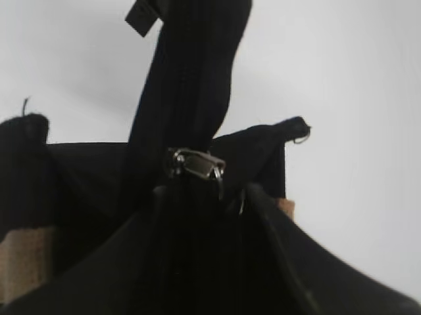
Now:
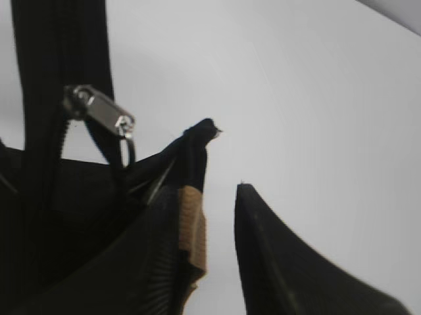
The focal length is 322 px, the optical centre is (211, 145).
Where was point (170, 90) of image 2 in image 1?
[264, 75]
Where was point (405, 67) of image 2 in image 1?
out of view
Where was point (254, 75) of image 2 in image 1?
[350, 71]
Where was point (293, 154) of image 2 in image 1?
[380, 160]
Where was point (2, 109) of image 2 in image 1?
[117, 73]
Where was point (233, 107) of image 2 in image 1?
[324, 101]
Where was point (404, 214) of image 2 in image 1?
out of view
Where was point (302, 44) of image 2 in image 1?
[407, 44]
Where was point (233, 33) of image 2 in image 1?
[335, 24]
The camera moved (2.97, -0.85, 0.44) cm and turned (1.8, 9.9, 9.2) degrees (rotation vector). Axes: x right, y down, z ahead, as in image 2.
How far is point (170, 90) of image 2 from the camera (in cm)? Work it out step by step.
Same point in image 1: (264, 75)
Lens distortion: small
With the camera's turn undone = (264, 75) rotated by (-1.8, -9.9, -9.2) degrees = (197, 83)
Parallax in x = 197 - 170 = 27 px
Pixels from centre = 197 - 211 = -14 px
Depth = (focal length × move right - pixels from centre × move ahead) / parallax = (322 × 2.97 - (-14) × 0.44) / 27 = (956.34 - (-6.16)) / 27 = 962.5 / 27 = 35.6 cm
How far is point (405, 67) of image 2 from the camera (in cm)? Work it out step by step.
Same point in image 1: out of view, so can't triangulate
Depth ≈ 69.4 cm
